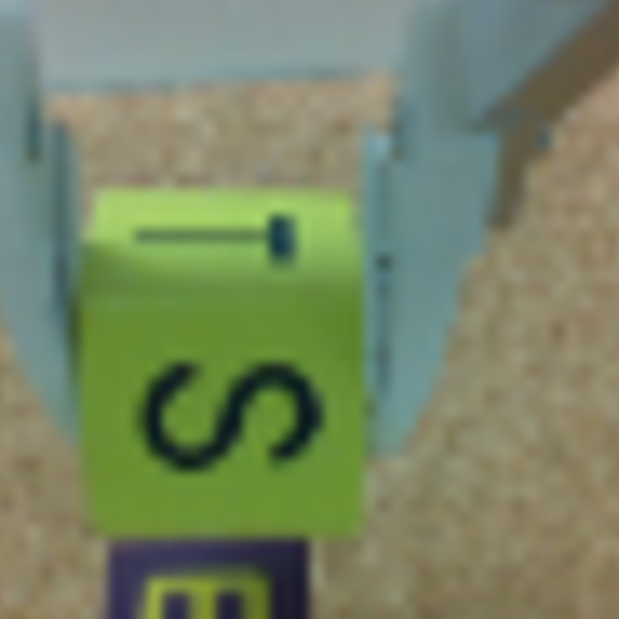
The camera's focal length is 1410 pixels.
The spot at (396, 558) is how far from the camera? 0.286m
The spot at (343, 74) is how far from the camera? 0.413m
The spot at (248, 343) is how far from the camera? 0.167m
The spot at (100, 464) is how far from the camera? 0.174m
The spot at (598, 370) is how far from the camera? 0.324m
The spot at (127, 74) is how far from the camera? 0.411m
